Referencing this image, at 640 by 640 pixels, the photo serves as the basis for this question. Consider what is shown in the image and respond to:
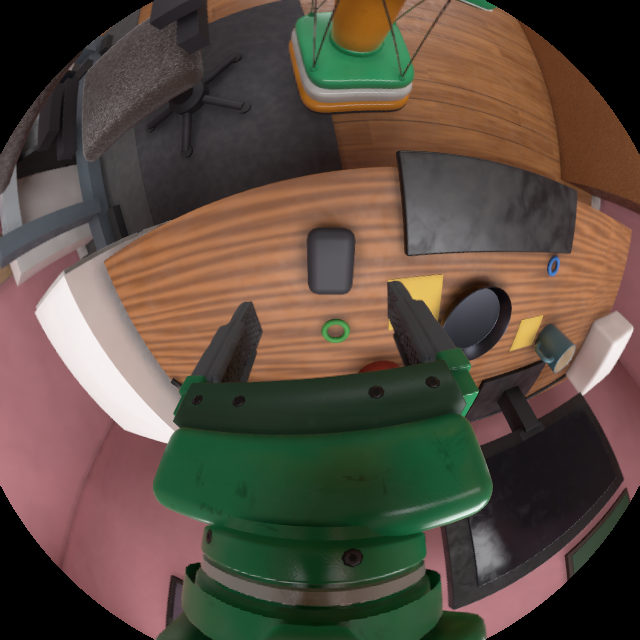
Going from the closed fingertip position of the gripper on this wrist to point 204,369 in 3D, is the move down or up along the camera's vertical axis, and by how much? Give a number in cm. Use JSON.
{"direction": "down", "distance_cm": 3.3}

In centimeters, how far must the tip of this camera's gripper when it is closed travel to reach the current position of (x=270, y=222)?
16.7

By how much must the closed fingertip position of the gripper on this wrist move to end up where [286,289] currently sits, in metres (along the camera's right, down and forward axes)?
(-0.049, -0.035, 0.155)

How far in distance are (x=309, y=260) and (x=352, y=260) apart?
0.053m

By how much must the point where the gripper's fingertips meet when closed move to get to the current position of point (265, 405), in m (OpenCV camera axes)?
(-0.017, 0.035, -0.092)

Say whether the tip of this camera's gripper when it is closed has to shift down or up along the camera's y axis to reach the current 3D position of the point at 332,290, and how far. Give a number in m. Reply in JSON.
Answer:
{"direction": "up", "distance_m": 0.029}

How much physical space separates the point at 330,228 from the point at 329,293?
8.4cm

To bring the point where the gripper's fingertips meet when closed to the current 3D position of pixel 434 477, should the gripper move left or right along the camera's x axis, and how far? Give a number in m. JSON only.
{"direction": "right", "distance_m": 0.025}

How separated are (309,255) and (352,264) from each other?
0.054m

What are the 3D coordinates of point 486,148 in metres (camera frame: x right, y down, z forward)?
(0.876, -0.902, 0.638)

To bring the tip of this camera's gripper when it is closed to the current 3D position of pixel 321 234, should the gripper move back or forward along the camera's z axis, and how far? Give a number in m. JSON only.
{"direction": "forward", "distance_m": 0.085}

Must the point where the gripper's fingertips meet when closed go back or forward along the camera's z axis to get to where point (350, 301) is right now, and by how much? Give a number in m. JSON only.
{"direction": "forward", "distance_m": 0.164}

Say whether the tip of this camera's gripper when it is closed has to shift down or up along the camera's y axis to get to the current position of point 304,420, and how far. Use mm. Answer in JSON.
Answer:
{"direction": "down", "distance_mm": 36}

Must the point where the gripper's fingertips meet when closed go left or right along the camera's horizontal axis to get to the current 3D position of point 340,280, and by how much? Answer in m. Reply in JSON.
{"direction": "right", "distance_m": 0.025}

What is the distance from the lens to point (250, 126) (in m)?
0.671

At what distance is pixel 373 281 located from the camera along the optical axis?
0.978 feet

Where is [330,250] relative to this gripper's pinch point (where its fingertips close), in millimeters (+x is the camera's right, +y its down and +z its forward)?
(12, -73, 93)

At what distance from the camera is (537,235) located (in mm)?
214

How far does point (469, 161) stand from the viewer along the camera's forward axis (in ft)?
0.586

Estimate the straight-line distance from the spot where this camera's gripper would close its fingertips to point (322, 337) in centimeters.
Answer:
20.6
